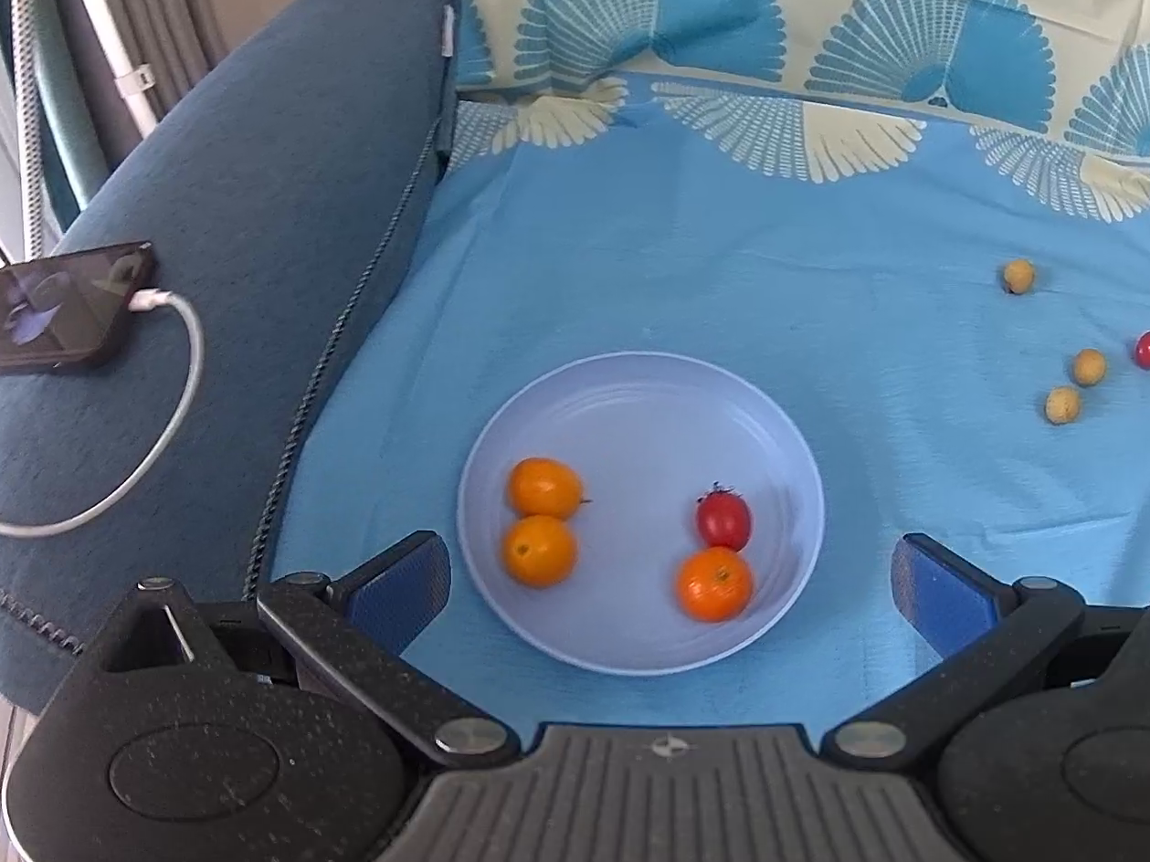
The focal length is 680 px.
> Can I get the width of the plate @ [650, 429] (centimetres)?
about 19.2 cm
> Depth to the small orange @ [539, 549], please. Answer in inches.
about 12.6 in
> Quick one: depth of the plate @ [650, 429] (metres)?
about 0.394 m
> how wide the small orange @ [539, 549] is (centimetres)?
about 3.7 cm
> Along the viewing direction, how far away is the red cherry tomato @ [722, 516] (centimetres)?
about 34.3 cm
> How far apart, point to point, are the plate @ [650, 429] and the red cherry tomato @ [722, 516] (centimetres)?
about 7.5 cm
